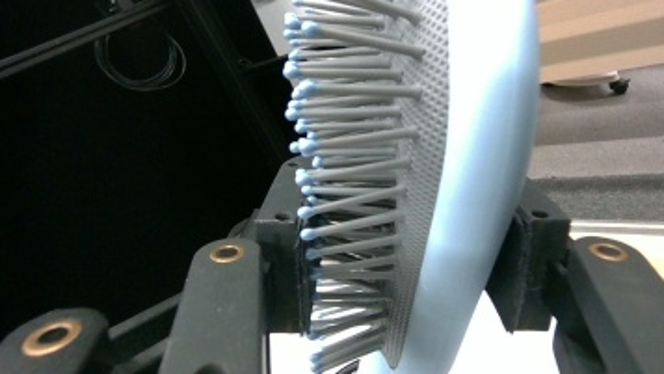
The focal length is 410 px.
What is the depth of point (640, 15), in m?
1.058
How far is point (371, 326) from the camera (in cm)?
9.3
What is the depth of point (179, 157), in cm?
141.6
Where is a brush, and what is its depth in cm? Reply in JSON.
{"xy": [411, 69], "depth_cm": 7.8}
